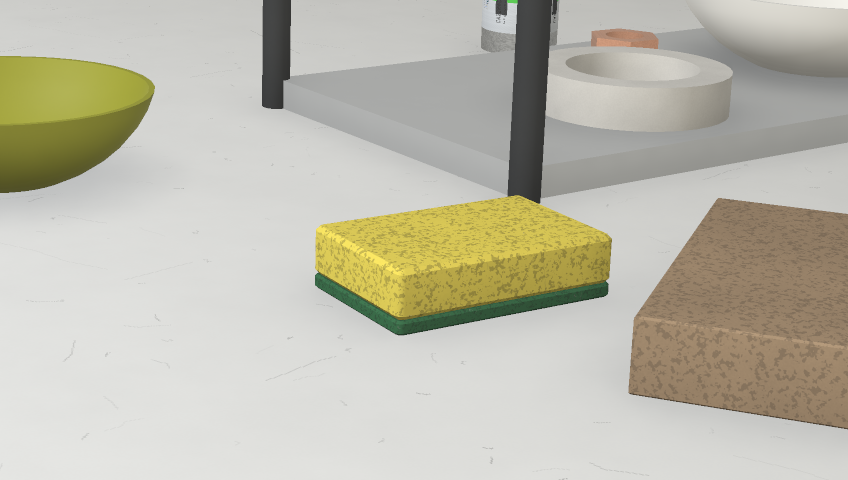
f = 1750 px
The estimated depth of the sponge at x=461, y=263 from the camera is 686 mm.
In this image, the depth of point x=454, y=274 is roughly 685 mm.
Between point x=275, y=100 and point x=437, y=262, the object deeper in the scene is point x=275, y=100.
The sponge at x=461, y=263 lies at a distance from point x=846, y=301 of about 148 mm.
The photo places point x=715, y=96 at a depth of 953 mm.
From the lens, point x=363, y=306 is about 698 mm away.
